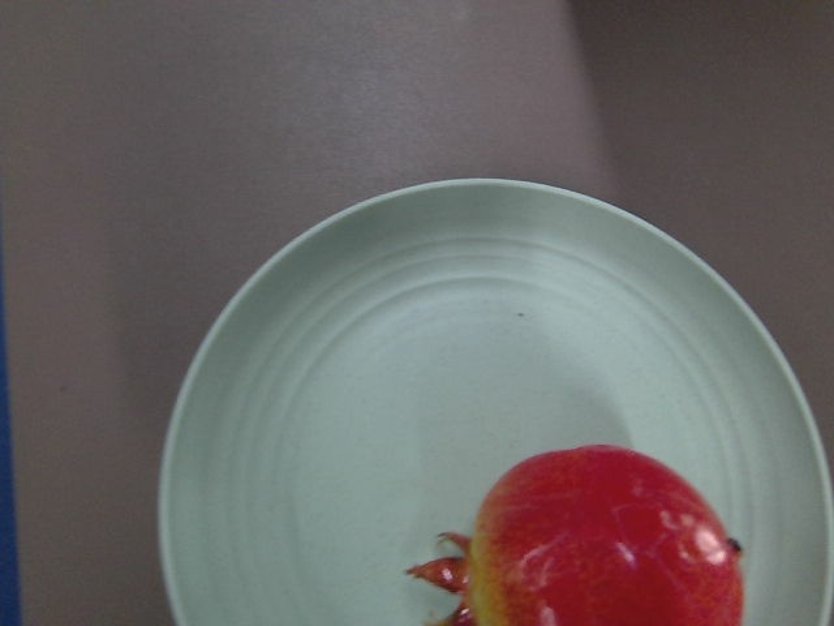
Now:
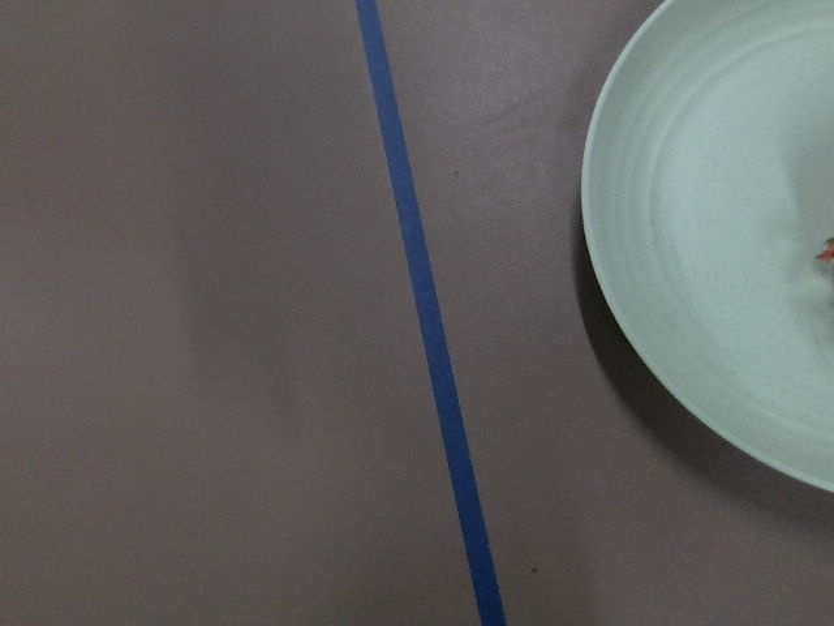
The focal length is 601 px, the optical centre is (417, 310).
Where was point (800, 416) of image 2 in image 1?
out of view
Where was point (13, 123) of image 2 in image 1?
out of view
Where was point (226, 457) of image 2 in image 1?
out of view
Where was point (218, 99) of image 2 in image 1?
out of view
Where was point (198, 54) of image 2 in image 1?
out of view
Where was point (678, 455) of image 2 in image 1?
out of view
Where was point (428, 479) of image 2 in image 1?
out of view
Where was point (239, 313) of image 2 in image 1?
out of view
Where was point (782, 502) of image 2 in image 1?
out of view
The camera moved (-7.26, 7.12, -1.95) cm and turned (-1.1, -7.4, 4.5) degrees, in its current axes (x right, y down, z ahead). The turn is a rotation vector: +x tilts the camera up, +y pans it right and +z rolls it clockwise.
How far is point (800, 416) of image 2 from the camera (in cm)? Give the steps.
Match in image 1: out of view, so can't triangulate
Estimated depth ≈ 23.0 cm
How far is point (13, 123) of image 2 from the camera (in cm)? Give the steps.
Match in image 1: out of view, so can't triangulate
Estimated depth ≈ 31.5 cm
